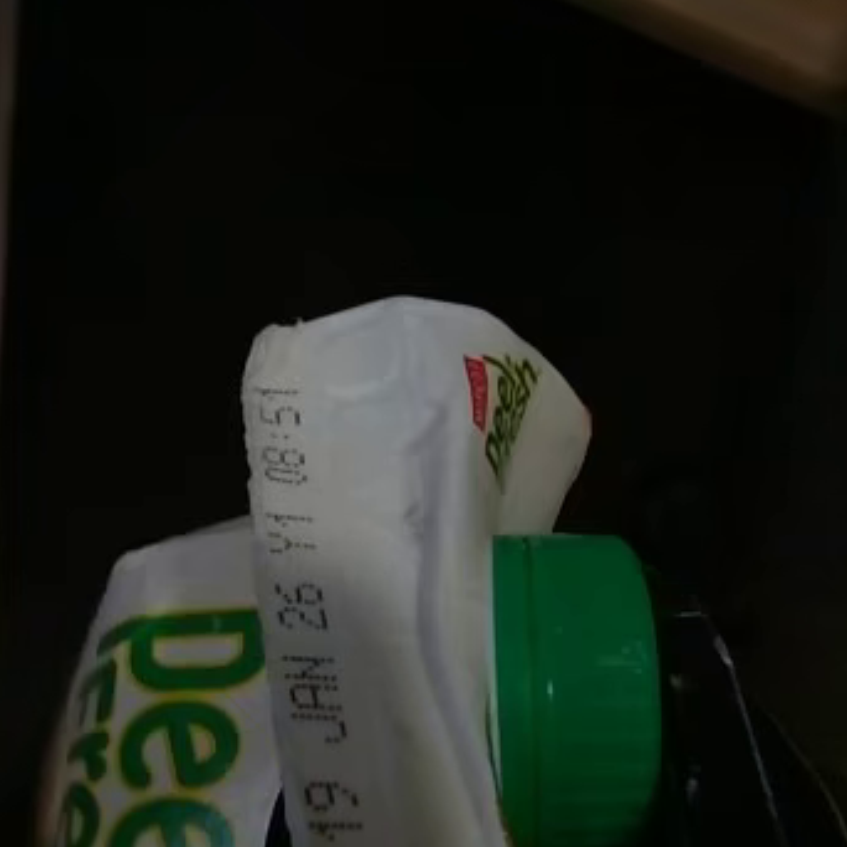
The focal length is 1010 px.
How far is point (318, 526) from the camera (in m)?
0.076
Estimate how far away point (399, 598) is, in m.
0.074
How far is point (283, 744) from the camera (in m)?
0.068
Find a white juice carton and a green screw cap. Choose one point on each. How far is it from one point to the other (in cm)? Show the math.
White juice carton: pixel (362, 744), depth ≈ 6.8 cm
Green screw cap: pixel (578, 694), depth ≈ 7.3 cm
Offset in the image plane ≈ 1.5 cm
Depth offset = 7.3 - 6.8 = 0.5 cm
Total distance = sqrt(offset in the image plane^2 + depth offset^2) = sqrt(1.5^2 + 0.5^2) = 1.6 cm
